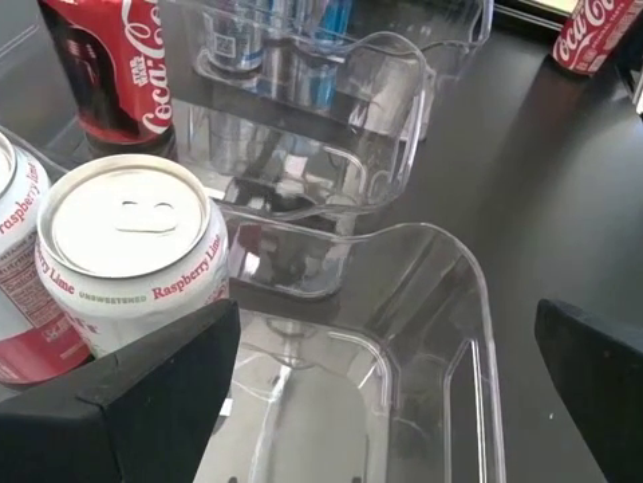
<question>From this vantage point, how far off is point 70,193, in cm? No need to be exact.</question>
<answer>That's 16 cm.</answer>
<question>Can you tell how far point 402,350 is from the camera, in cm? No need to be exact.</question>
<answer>27 cm, roughly.</answer>
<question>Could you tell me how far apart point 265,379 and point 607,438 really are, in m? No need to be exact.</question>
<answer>Estimated: 0.19 m.</answer>
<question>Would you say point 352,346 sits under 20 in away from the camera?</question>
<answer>yes</answer>
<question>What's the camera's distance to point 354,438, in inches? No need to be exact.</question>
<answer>I'd estimate 9 in.</answer>
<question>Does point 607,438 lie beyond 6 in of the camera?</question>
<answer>no</answer>
